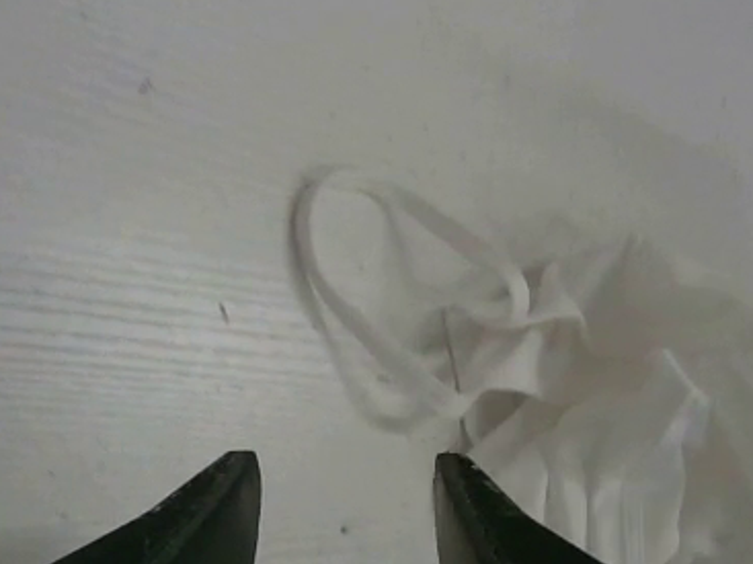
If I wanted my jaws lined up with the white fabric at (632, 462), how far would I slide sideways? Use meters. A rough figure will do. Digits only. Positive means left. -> -0.09
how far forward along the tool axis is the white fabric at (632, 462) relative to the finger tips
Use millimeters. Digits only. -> 61
